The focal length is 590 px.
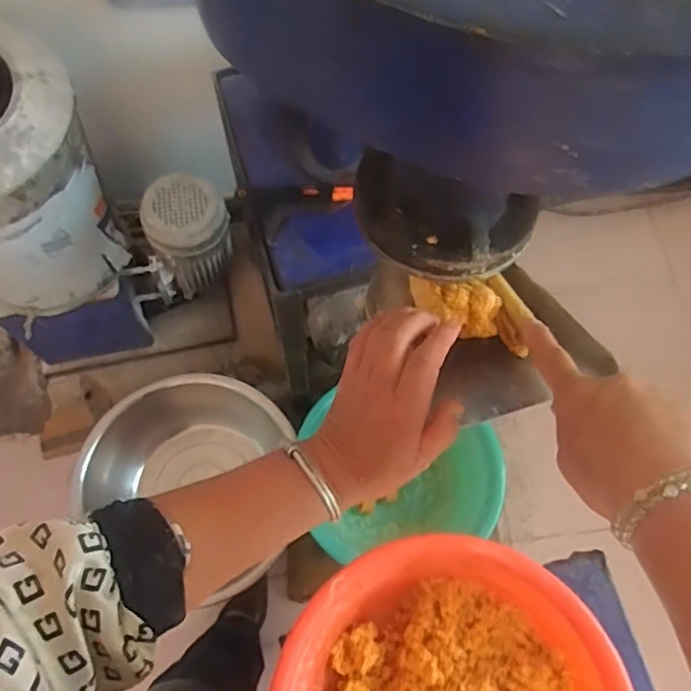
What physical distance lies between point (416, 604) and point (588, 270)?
1.309 metres

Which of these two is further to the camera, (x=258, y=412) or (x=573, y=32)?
(x=258, y=412)

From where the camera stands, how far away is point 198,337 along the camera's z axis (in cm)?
157.5

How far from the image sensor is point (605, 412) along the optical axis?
34.4 centimetres

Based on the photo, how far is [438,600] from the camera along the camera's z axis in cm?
84.5

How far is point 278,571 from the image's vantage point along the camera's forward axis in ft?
4.523

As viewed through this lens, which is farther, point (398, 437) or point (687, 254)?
point (687, 254)

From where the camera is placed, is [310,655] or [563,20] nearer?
[563,20]

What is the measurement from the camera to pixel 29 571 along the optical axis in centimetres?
32.5

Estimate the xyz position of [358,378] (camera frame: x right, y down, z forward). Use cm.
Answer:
(1.0, 2.4, 42.4)

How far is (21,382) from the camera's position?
157.8 centimetres

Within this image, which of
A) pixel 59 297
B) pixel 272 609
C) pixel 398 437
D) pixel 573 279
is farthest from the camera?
pixel 573 279

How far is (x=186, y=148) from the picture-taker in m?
1.489

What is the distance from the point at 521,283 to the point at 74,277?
0.958 meters

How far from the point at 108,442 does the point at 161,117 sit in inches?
30.70

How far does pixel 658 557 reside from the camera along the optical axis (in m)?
0.295

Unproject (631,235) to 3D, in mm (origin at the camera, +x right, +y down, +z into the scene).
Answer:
(845, -325, 1739)

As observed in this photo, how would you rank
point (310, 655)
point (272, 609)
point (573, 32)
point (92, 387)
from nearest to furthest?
point (573, 32) → point (310, 655) → point (272, 609) → point (92, 387)

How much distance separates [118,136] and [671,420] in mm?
1365

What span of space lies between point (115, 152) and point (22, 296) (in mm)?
461

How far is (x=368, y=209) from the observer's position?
0.446 m

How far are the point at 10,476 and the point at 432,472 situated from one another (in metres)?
1.068

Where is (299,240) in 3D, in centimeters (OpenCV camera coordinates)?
(-6.8, -15.6, 88.1)
